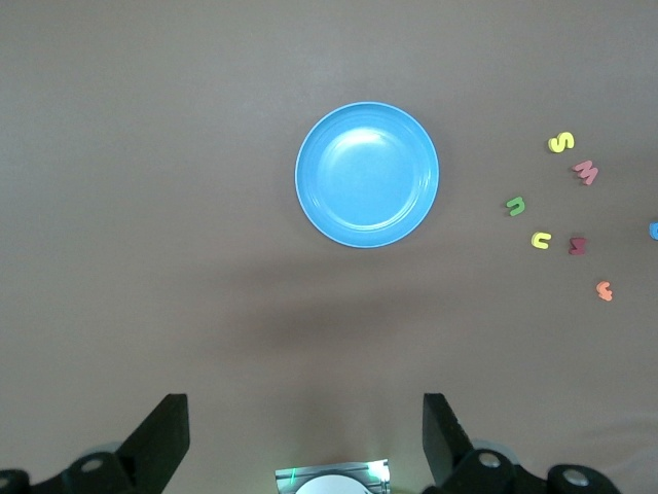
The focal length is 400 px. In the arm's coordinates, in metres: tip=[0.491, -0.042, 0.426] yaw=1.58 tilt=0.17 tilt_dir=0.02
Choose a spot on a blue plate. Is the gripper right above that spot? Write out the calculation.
Blue plate: pixel (366, 172)
Where the gripper would land: (324, 221)
Error right in the picture ≈ 0.062 m
Error up in the picture ≈ 0.065 m
Picture right, in the arm's axes = (cos(yaw), sin(yaw)) = (cos(1.58), sin(1.58)) = (-0.009, 1.000)
Picture up, in the arm's axes = (-sin(yaw), cos(yaw)) = (-1.000, -0.009)
Move = error right * picture right + error up * picture up = 0.062 * (-0.009, 1.000) + 0.065 * (-1.000, -0.009) = (-0.066, 0.061) m
Target = tip + move = (0.491, -0.042) + (-0.066, 0.061) = (0.425, 0.019) m
Length of the move = sqrt((-0.066)^2 + 0.061^2) = 0.090 m
Lined up (within 0.02 m)? 0.090 >= 0.02, so no
